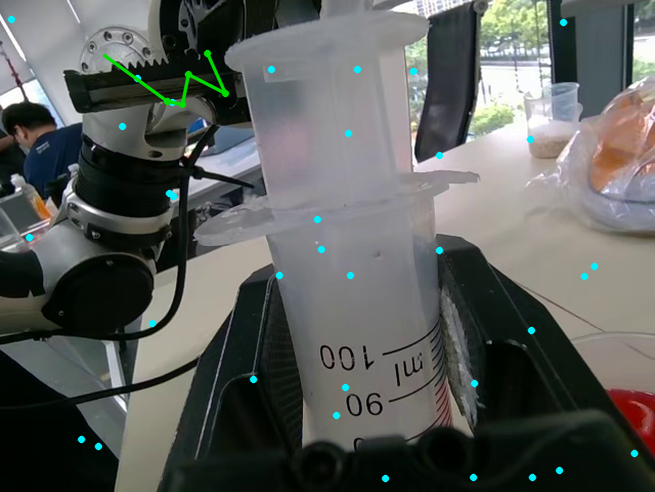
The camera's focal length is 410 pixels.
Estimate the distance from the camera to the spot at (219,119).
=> 17.5 centimeters
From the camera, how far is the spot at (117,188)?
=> 24.1 centimeters
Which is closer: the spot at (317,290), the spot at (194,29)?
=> the spot at (317,290)
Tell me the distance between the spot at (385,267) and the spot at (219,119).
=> 13.2 centimeters
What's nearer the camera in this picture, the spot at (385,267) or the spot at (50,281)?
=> the spot at (385,267)
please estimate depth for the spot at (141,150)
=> 23.2 centimeters
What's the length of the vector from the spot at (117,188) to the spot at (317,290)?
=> 21.2 centimeters
